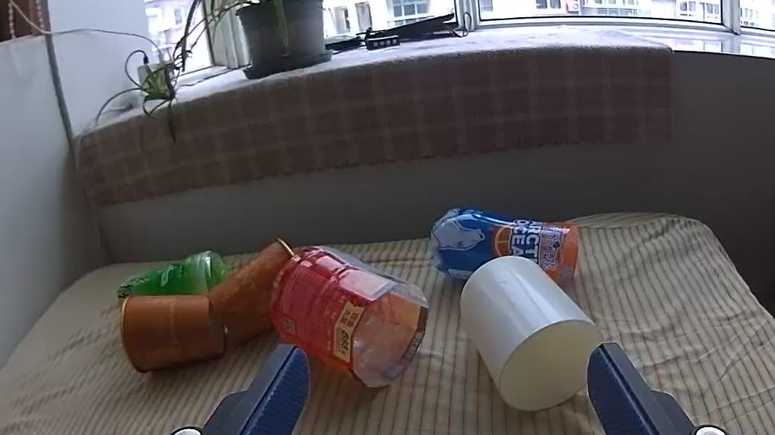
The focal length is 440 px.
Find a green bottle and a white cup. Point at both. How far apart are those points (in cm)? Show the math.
Green bottle: at (191, 276), depth ≈ 35.9 cm
White cup: at (534, 342), depth ≈ 24.3 cm
Difference across the image ≈ 28.8 cm
Depth difference = 35.9 - 24.3 = 11.6 cm
Distance = √(difference across the image² + depth difference²) = √(28.8² + 11.6²) = 31.0 cm
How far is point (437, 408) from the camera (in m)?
0.28
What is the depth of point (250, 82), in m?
0.54
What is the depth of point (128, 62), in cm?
65.1
